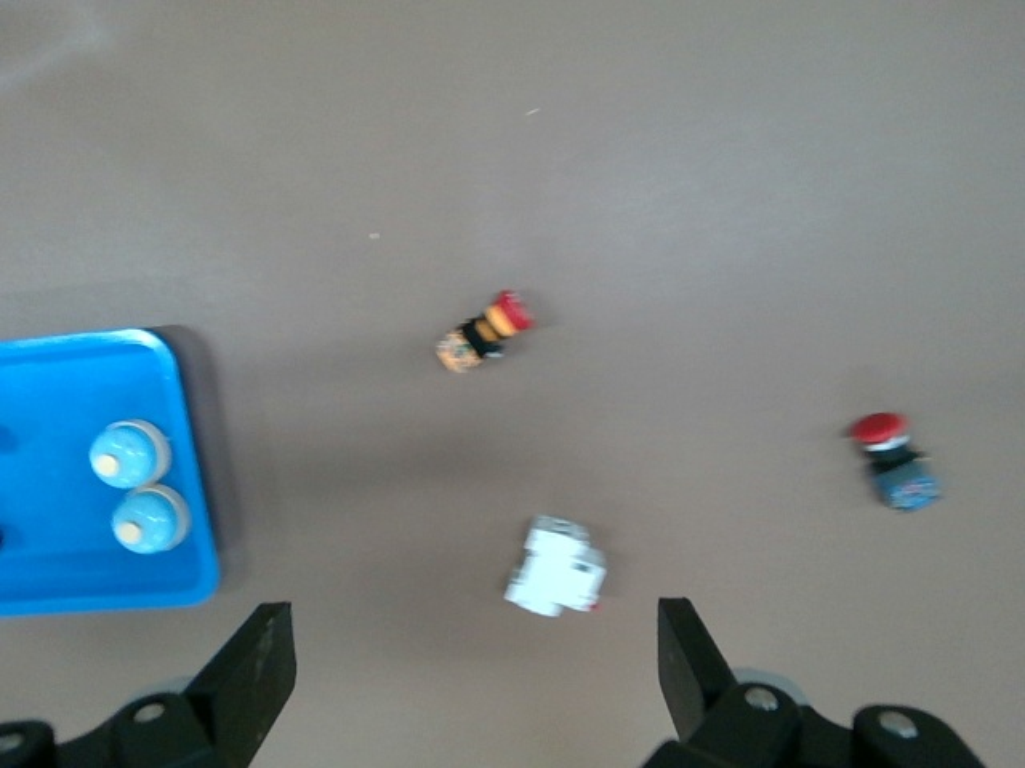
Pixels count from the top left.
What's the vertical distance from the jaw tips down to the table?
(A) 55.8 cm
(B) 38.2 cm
B
